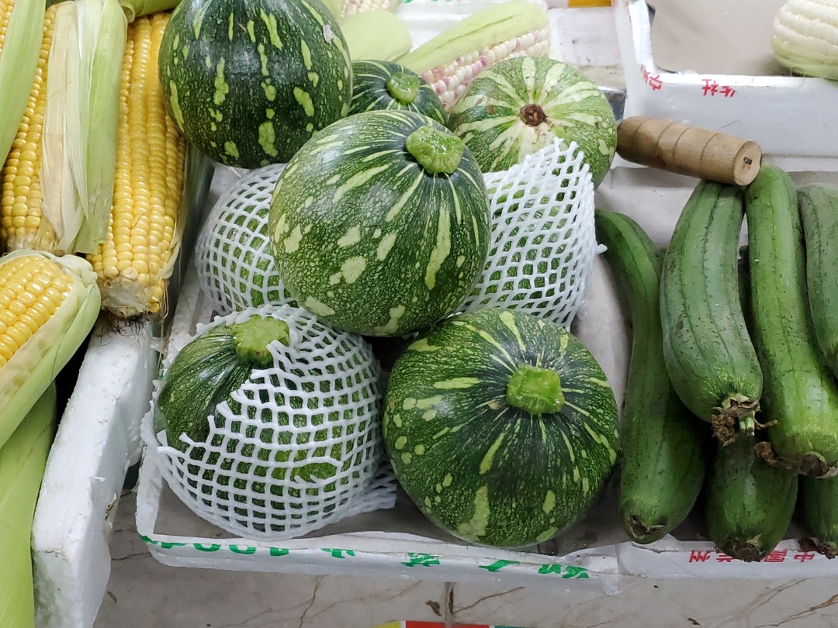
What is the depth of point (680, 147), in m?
0.49
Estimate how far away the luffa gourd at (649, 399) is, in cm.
50.6
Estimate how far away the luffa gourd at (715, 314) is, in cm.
46.9
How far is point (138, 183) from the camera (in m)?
0.41
